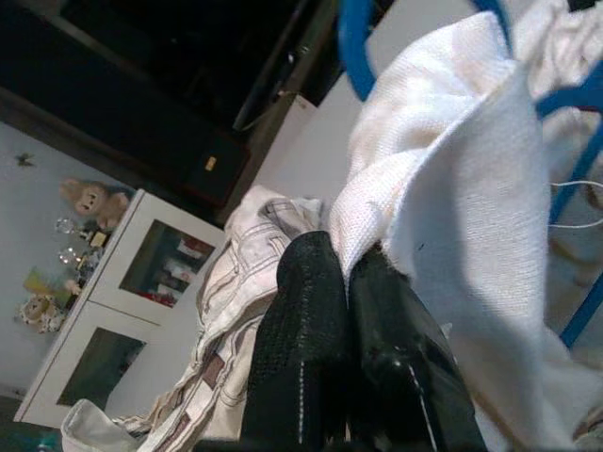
Prompt: From the viewpoint of this shot, is the spot at (310,217) under 100 cm away? Return a boolean.
Response: True

Prompt: What depth would a depth sensor at the camera report for the spot at (536,74)?
Response: 28.6 cm

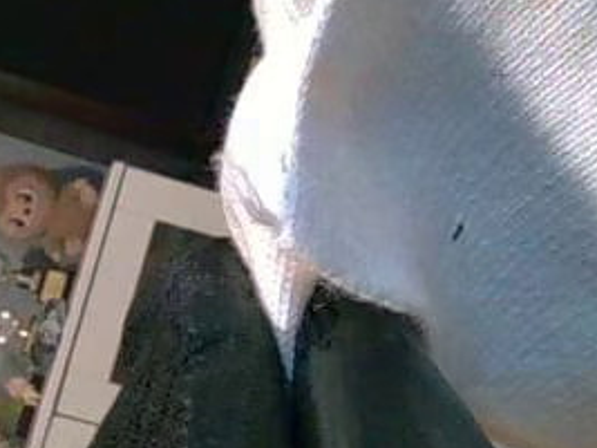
Prompt: From the viewpoint of this shot, is the spot at (524,370) under 20 cm away? Return a boolean.
Response: True

Prompt: What depth would a depth sensor at the camera report for the spot at (374,372)?
Response: 6.8 cm

